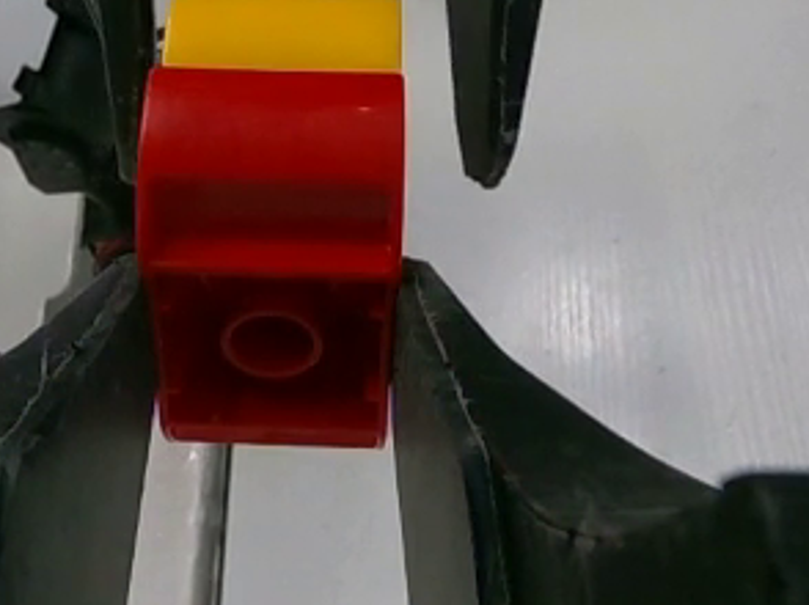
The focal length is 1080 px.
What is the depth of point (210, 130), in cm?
12.9
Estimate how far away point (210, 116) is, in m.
0.130
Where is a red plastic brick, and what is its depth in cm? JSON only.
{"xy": [271, 171], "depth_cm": 12.8}
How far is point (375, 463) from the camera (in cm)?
49.9
